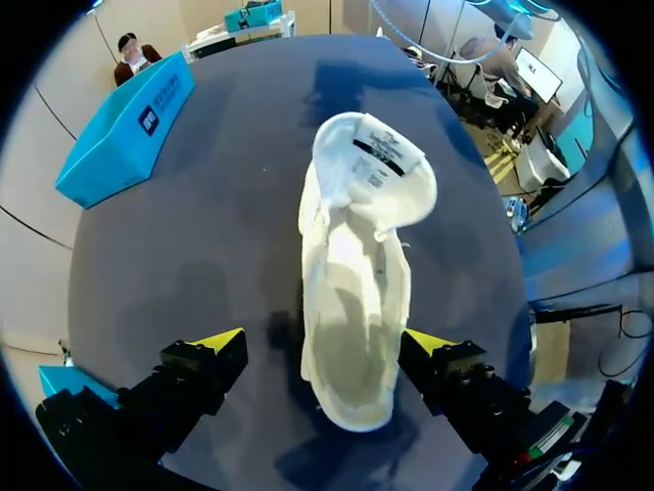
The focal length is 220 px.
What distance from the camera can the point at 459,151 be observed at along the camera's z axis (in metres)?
0.308

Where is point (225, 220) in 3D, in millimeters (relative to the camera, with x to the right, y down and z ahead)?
(-134, -41, 268)

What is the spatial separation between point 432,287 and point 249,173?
29.4 cm

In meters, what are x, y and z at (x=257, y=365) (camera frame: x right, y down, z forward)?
(-0.078, 0.132, 0.215)

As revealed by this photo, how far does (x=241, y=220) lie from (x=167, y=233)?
13.0 centimetres

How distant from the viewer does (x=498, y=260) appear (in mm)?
249

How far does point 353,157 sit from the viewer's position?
126mm

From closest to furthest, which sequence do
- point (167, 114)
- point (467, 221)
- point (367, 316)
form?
point (367, 316), point (467, 221), point (167, 114)

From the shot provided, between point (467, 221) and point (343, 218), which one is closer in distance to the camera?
point (343, 218)

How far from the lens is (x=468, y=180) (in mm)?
289

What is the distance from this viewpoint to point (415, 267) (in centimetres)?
24.8

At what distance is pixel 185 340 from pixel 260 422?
0.461 ft

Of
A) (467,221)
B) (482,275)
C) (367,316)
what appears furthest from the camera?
(467,221)

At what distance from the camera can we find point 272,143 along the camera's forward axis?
0.307 metres

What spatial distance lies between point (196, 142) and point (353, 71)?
394 millimetres

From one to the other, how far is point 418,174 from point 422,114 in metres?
0.358

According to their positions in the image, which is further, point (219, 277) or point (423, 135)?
point (423, 135)

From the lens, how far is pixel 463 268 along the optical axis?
0.808 ft

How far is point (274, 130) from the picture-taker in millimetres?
317

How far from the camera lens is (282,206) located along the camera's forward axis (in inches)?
10.73

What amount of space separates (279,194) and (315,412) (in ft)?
0.908

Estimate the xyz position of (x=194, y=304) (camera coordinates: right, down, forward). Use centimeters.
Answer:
(-16.6, 6.8, 23.4)

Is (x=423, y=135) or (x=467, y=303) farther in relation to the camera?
(x=423, y=135)
